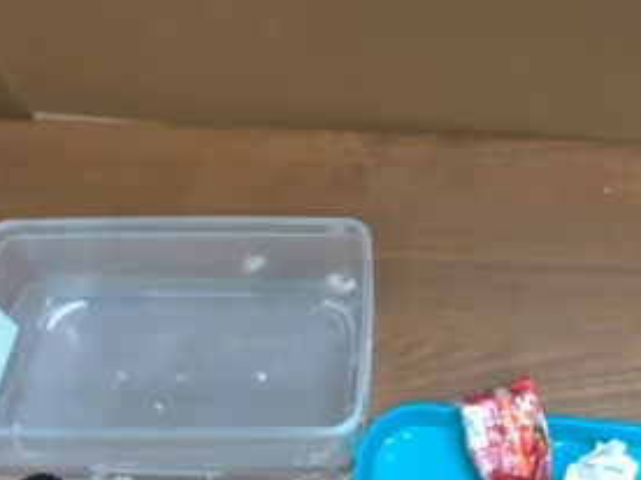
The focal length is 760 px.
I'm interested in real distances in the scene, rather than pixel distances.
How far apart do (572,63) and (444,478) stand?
16.04 inches

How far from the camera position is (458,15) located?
0.689 m

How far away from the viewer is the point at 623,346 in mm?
631

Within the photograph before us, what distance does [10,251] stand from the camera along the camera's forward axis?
66.6 centimetres

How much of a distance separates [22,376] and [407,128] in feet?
1.442

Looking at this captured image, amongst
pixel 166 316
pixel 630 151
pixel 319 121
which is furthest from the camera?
pixel 319 121

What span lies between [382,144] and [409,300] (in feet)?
0.652

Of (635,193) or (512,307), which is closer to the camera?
(512,307)

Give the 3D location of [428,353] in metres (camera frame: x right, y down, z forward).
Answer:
(0.096, 0.099, 0.653)

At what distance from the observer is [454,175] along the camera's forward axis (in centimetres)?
77.3

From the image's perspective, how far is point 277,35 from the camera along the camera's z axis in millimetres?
751

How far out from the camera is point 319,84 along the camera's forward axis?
0.791m

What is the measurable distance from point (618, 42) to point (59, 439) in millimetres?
574

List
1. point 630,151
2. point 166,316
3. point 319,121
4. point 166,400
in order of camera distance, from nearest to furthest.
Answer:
point 166,400 < point 166,316 < point 630,151 < point 319,121

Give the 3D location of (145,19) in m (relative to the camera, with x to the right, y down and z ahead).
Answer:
(-0.165, -0.213, 0.767)

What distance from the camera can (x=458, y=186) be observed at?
762 millimetres

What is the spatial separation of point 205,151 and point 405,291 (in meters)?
0.278

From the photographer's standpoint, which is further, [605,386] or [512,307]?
[512,307]

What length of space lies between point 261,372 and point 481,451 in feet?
0.659

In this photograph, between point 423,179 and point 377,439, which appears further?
point 423,179

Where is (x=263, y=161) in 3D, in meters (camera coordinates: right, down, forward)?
(-0.056, -0.083, 0.815)

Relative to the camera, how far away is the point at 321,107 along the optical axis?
2.673 ft

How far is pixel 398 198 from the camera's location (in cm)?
76.3
